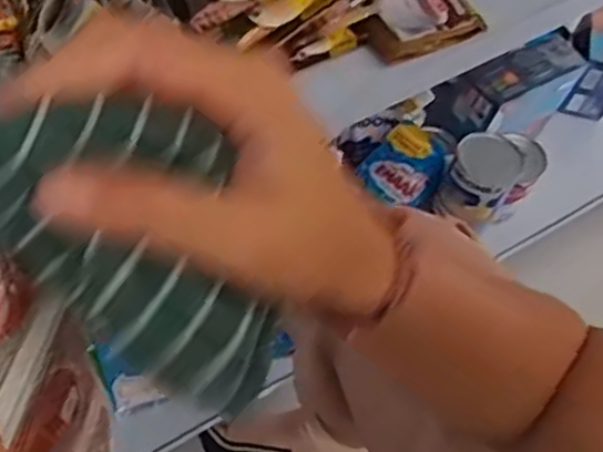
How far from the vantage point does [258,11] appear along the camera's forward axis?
1.660 feet

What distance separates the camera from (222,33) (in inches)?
20.50

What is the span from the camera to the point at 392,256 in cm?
25.4

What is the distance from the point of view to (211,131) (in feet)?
0.666

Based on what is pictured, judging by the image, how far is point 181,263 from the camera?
0.652 feet

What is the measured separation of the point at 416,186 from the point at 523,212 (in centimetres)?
43.3

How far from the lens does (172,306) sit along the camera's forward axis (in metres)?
0.202

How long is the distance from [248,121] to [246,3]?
12.26 inches

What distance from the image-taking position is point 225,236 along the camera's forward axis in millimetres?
201

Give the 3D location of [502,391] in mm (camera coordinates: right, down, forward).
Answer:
(90, 77, 353)

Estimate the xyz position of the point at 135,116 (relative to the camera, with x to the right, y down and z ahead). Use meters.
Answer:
(-0.044, -0.029, 0.186)

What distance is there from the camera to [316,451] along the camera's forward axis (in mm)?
818

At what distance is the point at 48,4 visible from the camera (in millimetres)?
460

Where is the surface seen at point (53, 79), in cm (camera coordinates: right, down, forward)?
(-6.4, -3.8, 17.9)

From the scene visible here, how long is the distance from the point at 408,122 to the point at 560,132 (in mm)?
348
